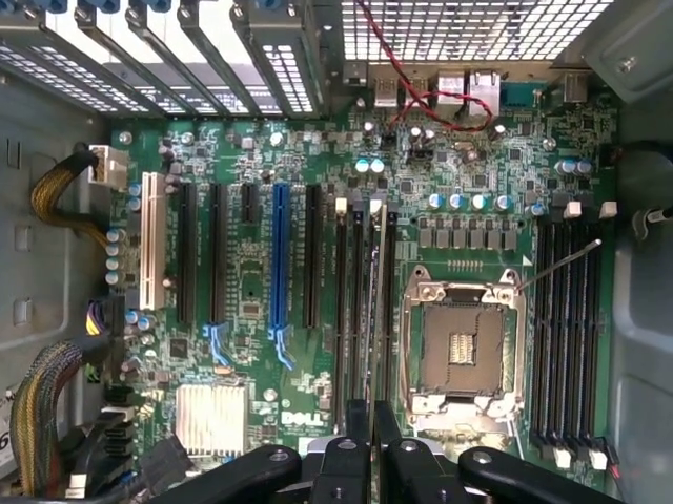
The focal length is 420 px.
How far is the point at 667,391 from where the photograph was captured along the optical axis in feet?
0.691

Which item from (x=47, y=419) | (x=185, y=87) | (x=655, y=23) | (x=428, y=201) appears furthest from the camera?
(x=428, y=201)

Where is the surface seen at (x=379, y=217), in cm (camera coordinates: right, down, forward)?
(2.7, -2.4, 25.3)

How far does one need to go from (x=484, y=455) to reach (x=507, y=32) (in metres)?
0.185

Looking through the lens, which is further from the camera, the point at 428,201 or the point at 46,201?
the point at 428,201

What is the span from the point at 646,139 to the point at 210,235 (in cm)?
25.9

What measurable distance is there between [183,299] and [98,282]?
0.198 ft

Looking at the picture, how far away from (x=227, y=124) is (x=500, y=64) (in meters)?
0.167

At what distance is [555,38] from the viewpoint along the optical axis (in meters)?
0.196

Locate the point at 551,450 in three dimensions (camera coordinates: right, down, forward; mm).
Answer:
(129, 116, 244)

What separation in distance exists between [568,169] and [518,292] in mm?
80

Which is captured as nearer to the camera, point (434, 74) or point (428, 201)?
point (434, 74)

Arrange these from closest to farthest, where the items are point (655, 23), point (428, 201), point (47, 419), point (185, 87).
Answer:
1. point (655, 23)
2. point (47, 419)
3. point (185, 87)
4. point (428, 201)

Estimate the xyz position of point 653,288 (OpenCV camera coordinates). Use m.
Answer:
(0.175, 0.017, 0.226)

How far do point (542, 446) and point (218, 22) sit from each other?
0.279 m

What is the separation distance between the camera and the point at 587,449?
9.58 inches

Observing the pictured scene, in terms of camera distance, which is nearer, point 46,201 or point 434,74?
point 46,201

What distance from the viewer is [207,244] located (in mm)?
270

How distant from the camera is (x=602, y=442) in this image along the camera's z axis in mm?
249

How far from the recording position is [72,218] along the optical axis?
0.239 metres

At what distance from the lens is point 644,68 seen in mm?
181

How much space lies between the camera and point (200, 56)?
0.184 m

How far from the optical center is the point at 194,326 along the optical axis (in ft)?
0.891
